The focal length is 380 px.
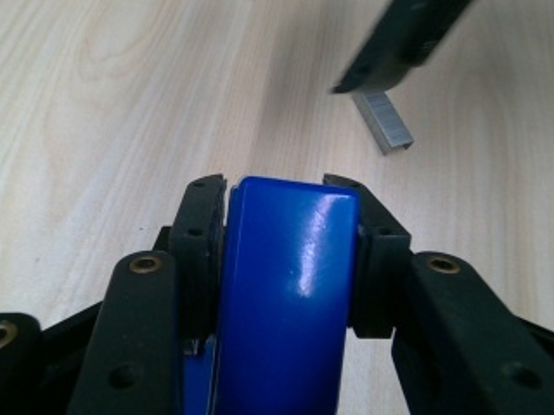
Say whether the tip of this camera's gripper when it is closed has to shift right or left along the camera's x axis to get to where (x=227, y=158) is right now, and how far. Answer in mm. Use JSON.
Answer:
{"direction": "left", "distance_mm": 24}

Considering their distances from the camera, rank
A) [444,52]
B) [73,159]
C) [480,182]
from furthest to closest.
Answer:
[444,52], [480,182], [73,159]

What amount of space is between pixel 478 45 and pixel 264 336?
8.76 inches

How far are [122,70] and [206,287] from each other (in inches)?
5.93

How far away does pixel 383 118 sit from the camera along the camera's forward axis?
0.180m

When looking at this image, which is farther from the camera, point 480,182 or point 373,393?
point 480,182

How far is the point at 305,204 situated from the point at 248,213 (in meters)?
0.012

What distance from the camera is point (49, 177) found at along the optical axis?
0.154 m

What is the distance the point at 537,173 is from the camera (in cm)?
19.0

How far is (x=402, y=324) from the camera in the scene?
0.249ft

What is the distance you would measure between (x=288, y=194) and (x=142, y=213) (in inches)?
3.80

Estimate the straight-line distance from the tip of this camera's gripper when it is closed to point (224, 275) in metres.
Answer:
0.042

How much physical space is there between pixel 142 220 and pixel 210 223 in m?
0.085

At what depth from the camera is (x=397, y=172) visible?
0.178 metres

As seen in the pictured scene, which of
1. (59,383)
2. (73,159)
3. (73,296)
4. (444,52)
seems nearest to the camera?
(59,383)

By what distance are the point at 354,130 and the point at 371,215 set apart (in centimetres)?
11.0

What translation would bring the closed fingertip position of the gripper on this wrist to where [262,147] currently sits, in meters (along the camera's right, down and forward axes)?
(-0.009, -0.030, 0.062)

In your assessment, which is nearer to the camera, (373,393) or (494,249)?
(373,393)

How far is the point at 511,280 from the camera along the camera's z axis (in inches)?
6.47

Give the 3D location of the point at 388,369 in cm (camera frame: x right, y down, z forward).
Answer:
(4.1, 6.0, 14.2)

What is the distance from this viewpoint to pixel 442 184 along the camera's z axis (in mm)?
179

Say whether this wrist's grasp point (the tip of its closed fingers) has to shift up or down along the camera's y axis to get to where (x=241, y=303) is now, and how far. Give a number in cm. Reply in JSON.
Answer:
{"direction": "down", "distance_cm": 1.6}

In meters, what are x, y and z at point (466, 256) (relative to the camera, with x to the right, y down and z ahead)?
(0.080, 0.021, 0.166)

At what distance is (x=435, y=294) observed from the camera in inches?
2.56

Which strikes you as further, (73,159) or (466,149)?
(466,149)

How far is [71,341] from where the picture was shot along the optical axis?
0.207 feet

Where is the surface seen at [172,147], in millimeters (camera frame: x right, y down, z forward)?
(-48, -27, 167)
